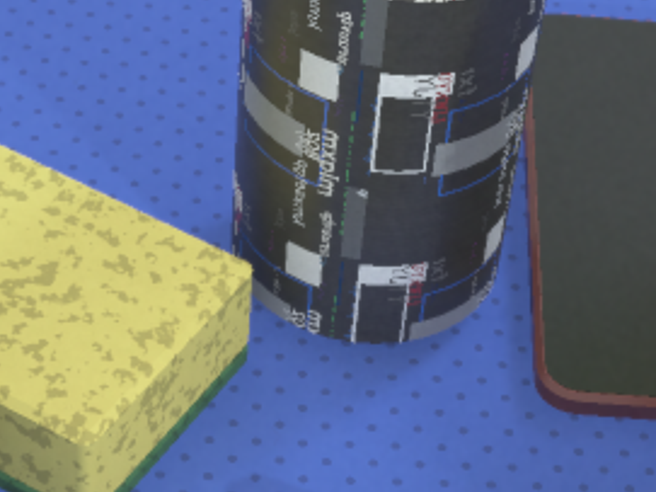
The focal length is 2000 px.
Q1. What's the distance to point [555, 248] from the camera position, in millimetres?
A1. 541 mm.

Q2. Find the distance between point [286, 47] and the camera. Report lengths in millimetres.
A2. 461 mm.

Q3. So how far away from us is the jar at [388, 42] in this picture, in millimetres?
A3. 446 mm.

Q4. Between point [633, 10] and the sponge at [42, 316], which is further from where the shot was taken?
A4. Point [633, 10].

